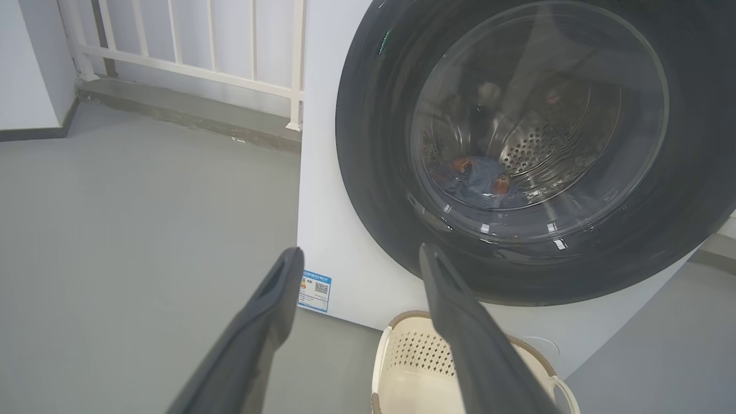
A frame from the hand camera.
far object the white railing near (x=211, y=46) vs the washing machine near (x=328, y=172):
white railing
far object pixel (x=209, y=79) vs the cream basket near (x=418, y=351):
pixel (x=209, y=79)
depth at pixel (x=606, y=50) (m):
0.30
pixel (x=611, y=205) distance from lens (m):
0.37
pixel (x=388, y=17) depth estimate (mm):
293
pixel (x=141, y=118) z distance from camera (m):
1.25
